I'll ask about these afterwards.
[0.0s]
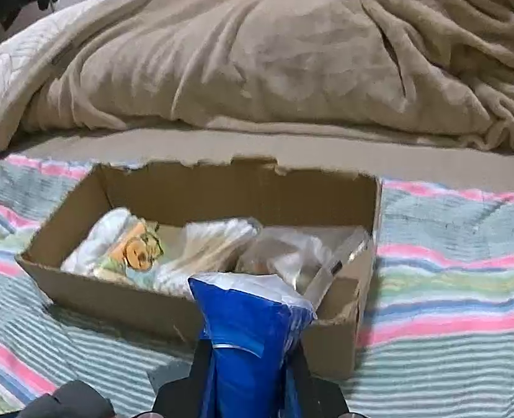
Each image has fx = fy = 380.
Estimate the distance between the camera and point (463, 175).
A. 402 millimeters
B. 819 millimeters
A.
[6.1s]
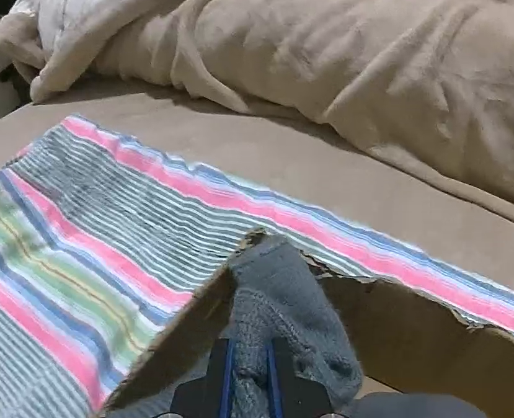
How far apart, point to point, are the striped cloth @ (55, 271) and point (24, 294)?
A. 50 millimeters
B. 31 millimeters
B.
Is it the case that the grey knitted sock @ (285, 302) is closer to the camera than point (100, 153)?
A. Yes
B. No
A.
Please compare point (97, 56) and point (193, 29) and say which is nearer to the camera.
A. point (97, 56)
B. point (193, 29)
B.
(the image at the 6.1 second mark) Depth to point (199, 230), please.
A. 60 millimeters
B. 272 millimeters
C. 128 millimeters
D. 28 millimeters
B.
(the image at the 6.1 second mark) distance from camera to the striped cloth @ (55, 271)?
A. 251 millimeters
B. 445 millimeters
A.
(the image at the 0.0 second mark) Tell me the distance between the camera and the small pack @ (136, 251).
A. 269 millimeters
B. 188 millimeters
A.
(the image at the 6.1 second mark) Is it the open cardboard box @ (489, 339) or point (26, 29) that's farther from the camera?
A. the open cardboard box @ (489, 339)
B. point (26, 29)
B.
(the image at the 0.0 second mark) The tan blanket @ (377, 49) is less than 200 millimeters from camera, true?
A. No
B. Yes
A.
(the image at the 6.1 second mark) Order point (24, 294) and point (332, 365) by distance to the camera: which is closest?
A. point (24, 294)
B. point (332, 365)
B.
